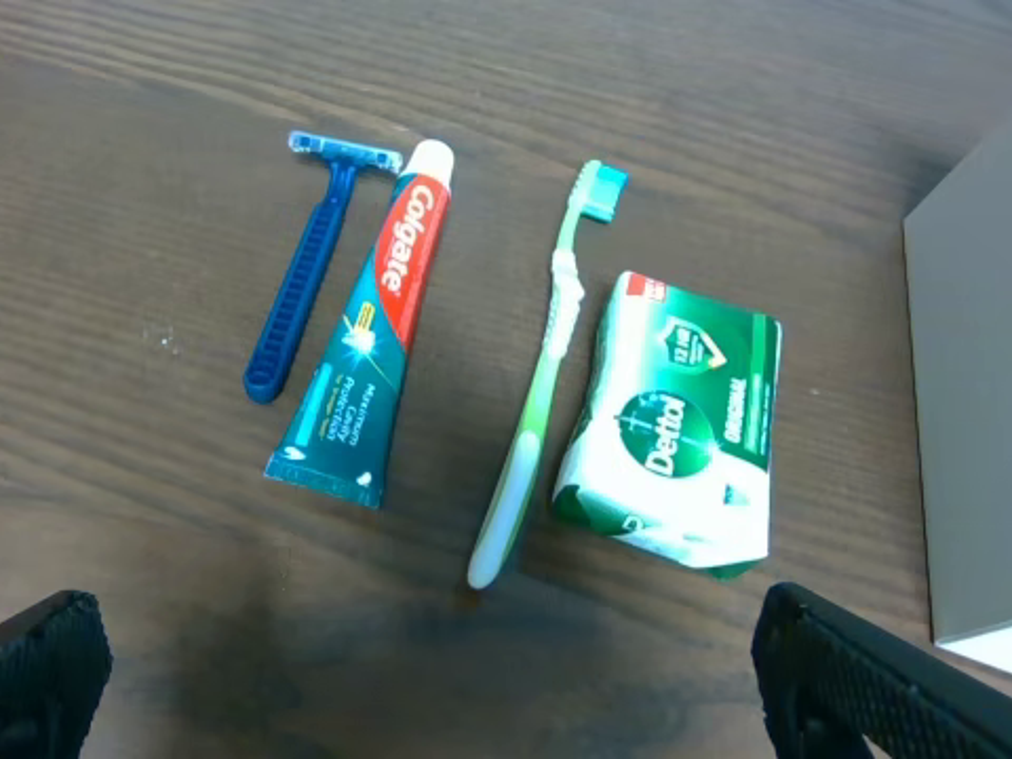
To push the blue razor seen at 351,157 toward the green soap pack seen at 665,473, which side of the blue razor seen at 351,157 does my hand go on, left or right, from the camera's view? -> Left
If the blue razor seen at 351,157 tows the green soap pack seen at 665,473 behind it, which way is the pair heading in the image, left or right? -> Left
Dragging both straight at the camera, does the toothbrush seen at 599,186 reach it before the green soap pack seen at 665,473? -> No
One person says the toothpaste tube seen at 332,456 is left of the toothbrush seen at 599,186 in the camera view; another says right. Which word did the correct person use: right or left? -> Left
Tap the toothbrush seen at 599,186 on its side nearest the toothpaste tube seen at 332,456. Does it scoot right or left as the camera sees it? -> Right
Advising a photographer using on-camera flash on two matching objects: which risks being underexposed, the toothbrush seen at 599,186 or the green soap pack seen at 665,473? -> The toothbrush
